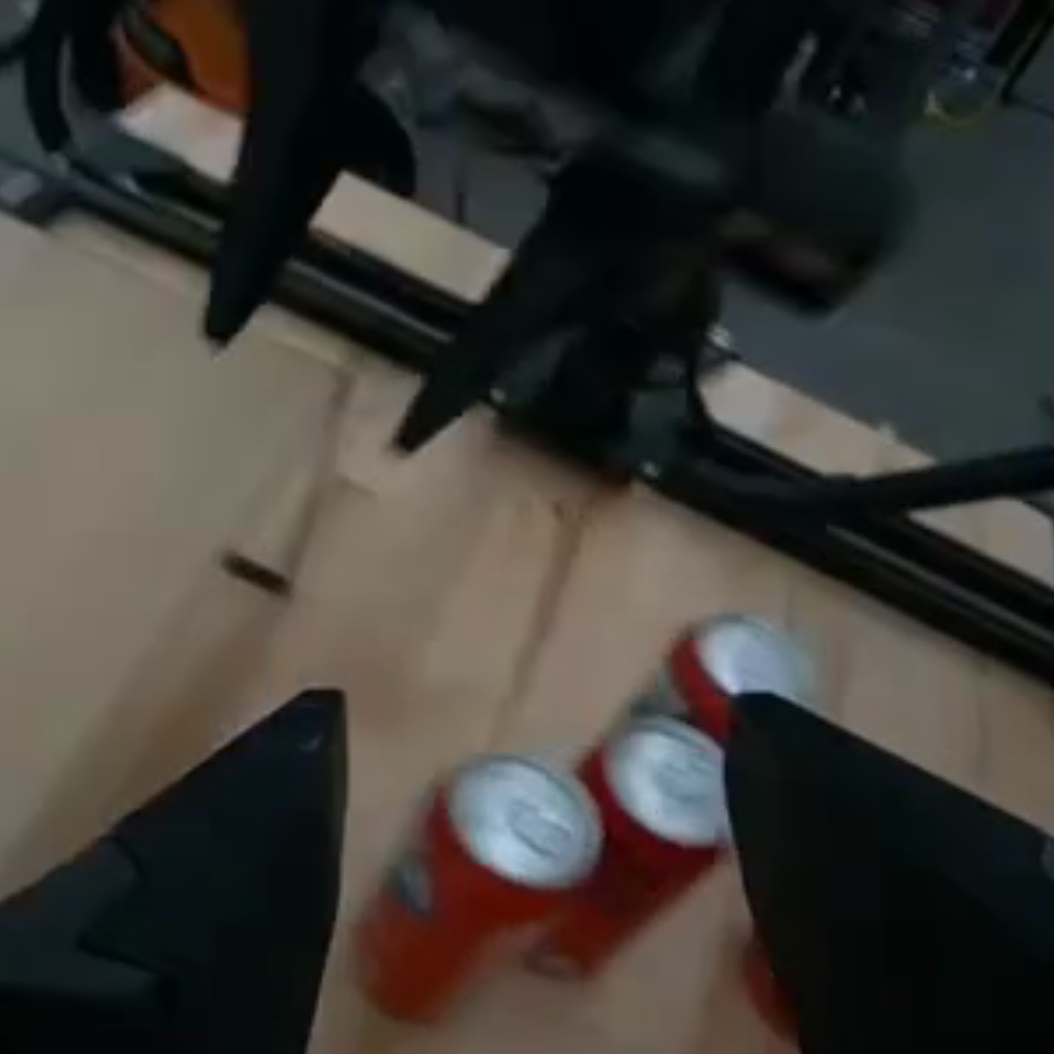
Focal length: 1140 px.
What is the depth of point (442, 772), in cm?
54.8
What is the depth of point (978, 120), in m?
4.060
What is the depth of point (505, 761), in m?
0.415
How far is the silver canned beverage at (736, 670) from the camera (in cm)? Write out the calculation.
Real span ≈ 8.1 cm
Edge pixels: (631, 713), (803, 644)
Apparent span = √((803 − 631)² + (713 − 644)²) = 185 px
Distance = focal length × real span ÷ apparent span = 1140 × 8.1 ÷ 185 = 49.9 cm
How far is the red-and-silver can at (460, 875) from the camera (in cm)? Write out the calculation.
Real span ≈ 4.9 cm
Edge pixels: (416, 831), (518, 933)
Apparent span = √((518 − 416)² + (933 − 831)²) = 144 px
Distance = focal length × real span ÷ apparent span = 1140 × 4.9 ÷ 144 = 38.8 cm
